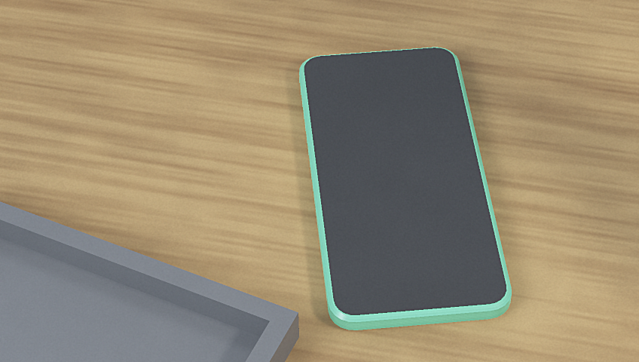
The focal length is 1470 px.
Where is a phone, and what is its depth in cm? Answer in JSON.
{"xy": [400, 191], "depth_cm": 57.9}
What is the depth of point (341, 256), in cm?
55.7
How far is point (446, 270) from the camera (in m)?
0.552
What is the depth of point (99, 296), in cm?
55.2
